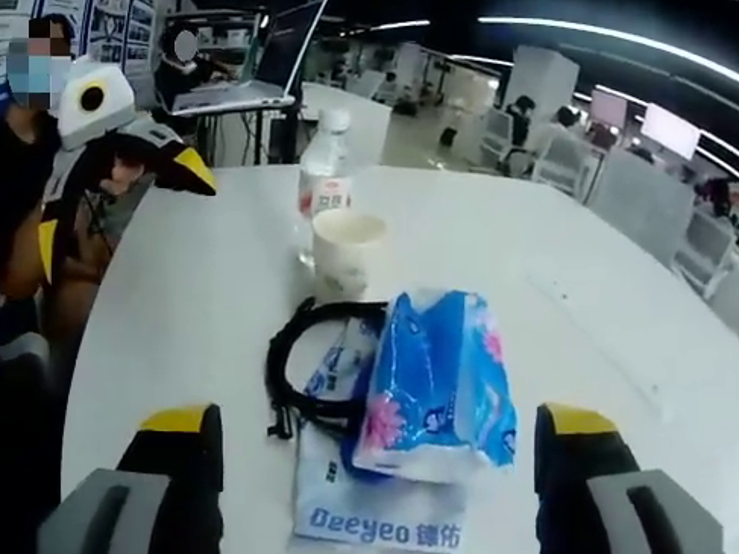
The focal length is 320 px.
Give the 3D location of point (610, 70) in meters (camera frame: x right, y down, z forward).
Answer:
(3.516, -2.980, 2.936)

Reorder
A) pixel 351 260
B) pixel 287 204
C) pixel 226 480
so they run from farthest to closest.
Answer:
pixel 287 204 → pixel 351 260 → pixel 226 480

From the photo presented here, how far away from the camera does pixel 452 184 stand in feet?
2.488

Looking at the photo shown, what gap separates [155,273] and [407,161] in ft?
10.825

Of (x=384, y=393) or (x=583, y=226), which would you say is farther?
(x=583, y=226)

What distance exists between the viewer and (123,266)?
1.052 ft

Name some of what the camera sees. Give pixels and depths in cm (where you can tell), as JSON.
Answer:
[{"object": "white printed packet", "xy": [364, 513], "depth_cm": 15.6}, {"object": "black strap", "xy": [298, 351], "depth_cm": 27.6}, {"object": "paper cup", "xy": [348, 248], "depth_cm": 28.3}, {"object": "open laptop", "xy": [289, 50], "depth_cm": 58.5}, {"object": "blue tissue pack", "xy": [440, 381], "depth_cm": 18.2}, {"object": "person", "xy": [25, 155]}]

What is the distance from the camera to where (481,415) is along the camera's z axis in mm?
164

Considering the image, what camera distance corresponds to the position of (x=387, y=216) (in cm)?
53.4

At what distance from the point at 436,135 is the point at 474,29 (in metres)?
2.041

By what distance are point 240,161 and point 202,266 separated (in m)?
1.554

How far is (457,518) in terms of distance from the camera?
157 millimetres

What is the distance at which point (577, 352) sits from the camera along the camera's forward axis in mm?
325

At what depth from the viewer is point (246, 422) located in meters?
0.213

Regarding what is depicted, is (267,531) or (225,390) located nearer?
(267,531)

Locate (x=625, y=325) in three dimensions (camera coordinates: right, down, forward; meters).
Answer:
(0.404, 0.080, 0.385)

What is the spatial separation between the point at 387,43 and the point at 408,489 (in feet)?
19.239

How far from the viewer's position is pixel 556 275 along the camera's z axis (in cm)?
47.0
